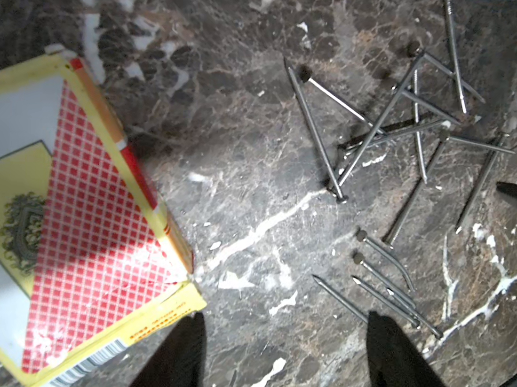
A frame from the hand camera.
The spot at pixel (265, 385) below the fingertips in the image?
yes

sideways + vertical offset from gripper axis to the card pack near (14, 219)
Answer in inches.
3.4 inches to the left, then 0.9 inches up

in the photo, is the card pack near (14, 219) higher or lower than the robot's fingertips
higher

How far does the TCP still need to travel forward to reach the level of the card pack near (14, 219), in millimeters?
19 millimeters

